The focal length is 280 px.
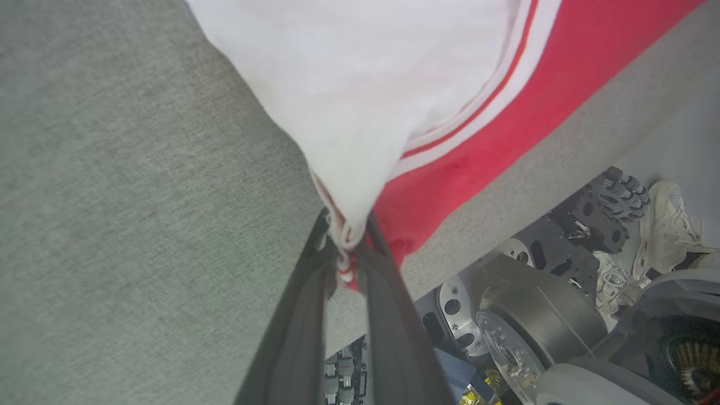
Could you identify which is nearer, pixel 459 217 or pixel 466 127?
pixel 466 127

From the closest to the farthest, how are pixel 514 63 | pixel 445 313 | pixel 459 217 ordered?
pixel 514 63 → pixel 459 217 → pixel 445 313

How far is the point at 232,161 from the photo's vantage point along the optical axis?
0.387 feet

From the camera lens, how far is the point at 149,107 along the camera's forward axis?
0.11 m

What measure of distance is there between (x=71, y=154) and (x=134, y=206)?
0.03m

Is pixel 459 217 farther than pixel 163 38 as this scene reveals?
Yes

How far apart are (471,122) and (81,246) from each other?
0.590 feet

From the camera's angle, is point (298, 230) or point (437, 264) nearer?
point (298, 230)

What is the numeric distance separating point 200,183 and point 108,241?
1.82 inches

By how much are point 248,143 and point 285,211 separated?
1.36 inches

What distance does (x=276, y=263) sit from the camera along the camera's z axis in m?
0.14

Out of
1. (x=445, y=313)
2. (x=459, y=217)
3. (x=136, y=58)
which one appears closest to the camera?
(x=136, y=58)

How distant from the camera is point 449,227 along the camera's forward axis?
160 mm

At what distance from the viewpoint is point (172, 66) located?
105 millimetres

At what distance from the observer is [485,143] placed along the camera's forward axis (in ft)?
0.45

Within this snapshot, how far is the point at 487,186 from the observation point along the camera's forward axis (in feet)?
0.53

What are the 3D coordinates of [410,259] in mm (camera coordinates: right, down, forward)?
(30, 40, 160)

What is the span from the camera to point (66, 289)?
112mm

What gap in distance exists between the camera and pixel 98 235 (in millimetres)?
110

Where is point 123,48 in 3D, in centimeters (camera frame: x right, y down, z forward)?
(-9.0, -5.5, 10.0)

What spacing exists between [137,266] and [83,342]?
4.9 cm

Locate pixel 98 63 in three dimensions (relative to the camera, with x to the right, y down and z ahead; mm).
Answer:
(-100, -49, 99)

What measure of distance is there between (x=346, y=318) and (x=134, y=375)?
4.41 inches
